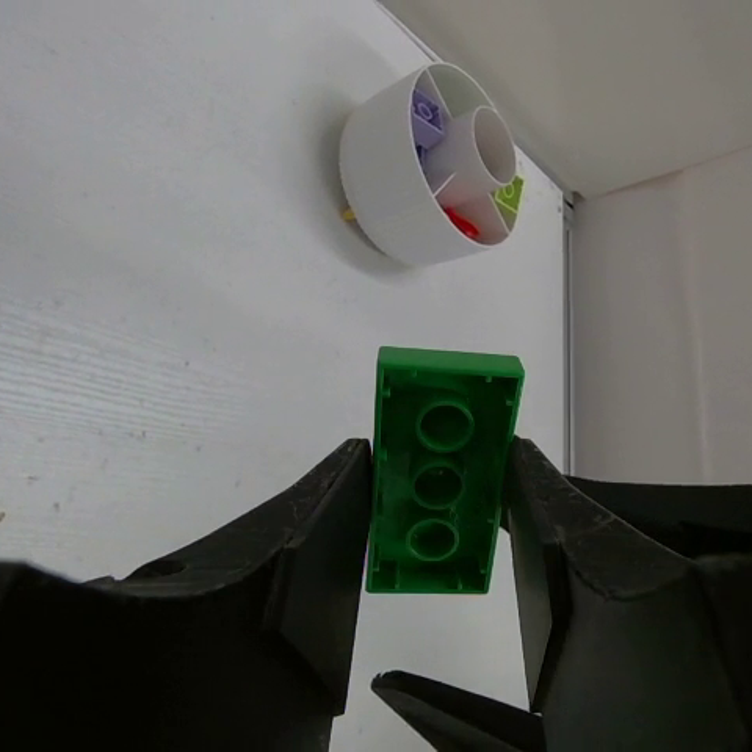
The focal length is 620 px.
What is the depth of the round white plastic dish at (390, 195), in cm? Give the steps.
True size ≈ 13.7 cm
Edge pixels: (399, 80), (458, 256)
Size in the image = √((458 − 399)² + (256 − 80)²) = 186 px
Distance from the camera = focal length × true size ÷ size in the image = 620 × 13.7 ÷ 186 = 45.7 cm
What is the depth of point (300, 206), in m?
0.465
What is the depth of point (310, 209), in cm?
47.3
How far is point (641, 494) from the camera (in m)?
0.185
